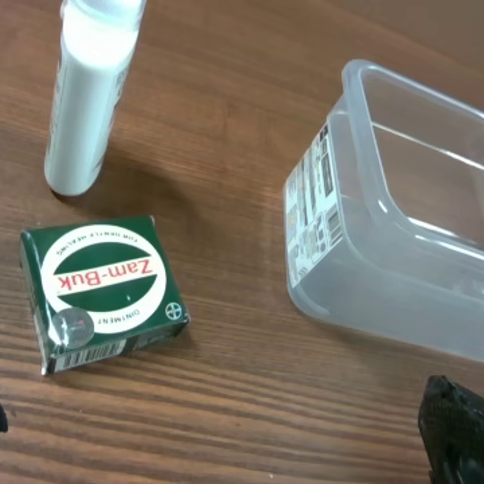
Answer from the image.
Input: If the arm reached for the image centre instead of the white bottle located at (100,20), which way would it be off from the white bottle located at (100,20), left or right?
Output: right
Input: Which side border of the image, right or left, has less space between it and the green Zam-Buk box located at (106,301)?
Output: left
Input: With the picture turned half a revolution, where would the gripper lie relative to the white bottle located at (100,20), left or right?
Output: left
